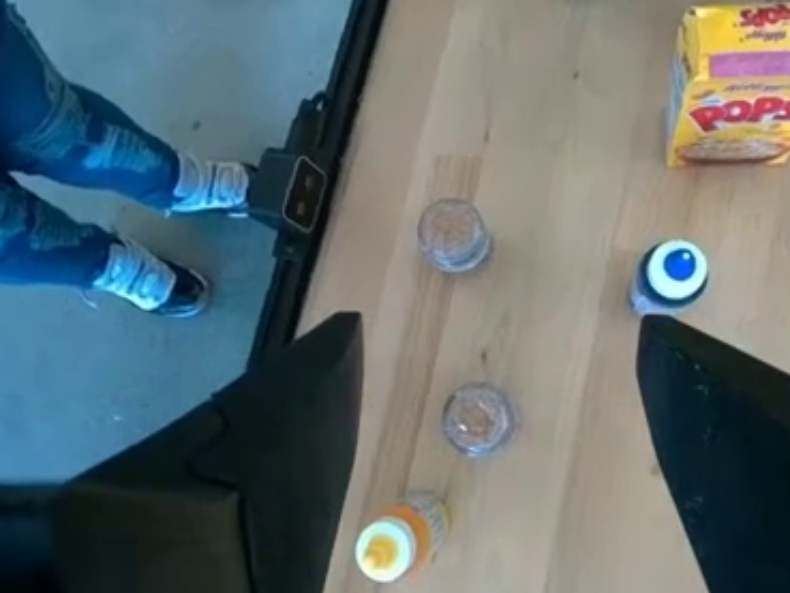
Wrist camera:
Query: Compared with the cork-topped jar, does the orange bottle at x=388, y=549 have more room between it and the photo's top edge?
Result: yes
Query: For someone facing the camera, would it be right to tell them the cork-topped jar is on their left compared to the blue-capped bottle at x=673, y=275?
Result: no
Query: The blue-capped bottle at x=673, y=275 would vanish from the frame earliest under a pan in which direction, left or right?
Result: left
